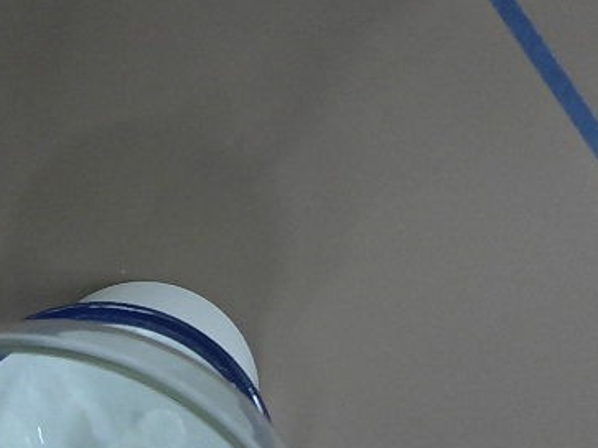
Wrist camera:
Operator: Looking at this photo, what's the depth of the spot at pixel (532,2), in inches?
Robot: ~13.3 in
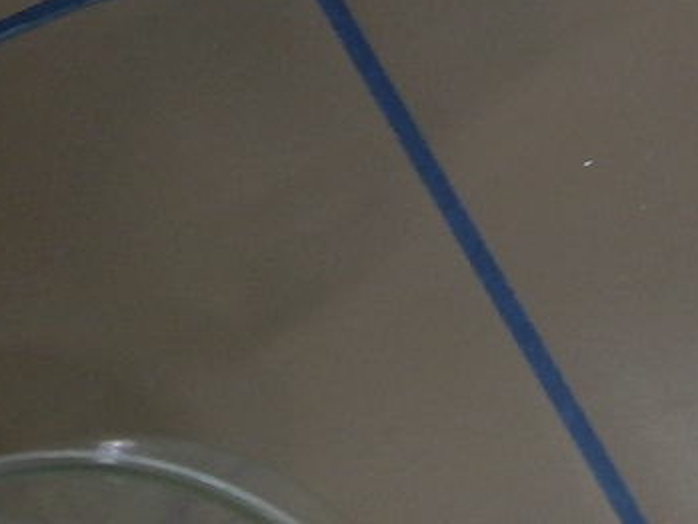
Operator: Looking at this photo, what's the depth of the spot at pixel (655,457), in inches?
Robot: ~15.1 in
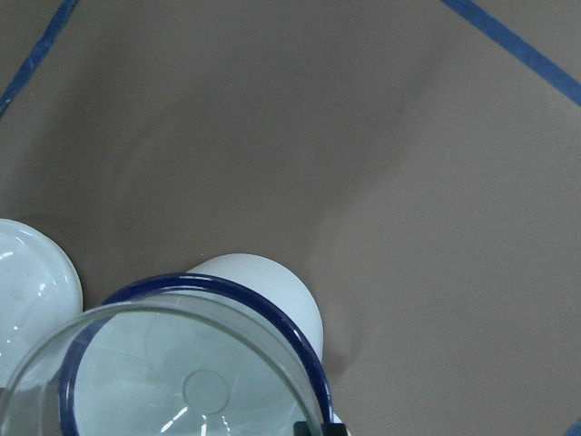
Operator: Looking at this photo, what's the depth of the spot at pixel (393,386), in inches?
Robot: ~10.0 in
